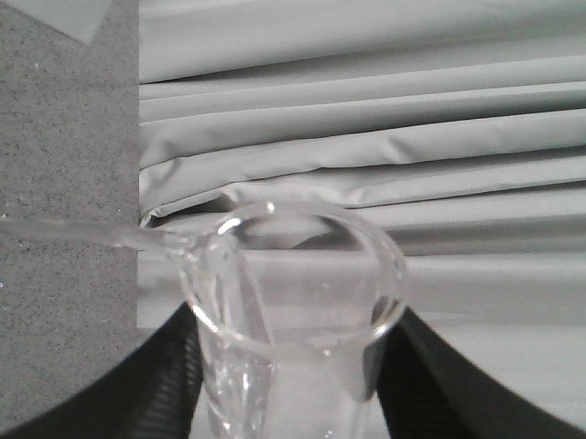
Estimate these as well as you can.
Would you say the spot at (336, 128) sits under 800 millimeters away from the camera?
yes
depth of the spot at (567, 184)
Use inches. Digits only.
21.5
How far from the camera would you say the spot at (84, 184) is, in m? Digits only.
0.494
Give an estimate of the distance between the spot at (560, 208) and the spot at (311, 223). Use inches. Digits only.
20.4
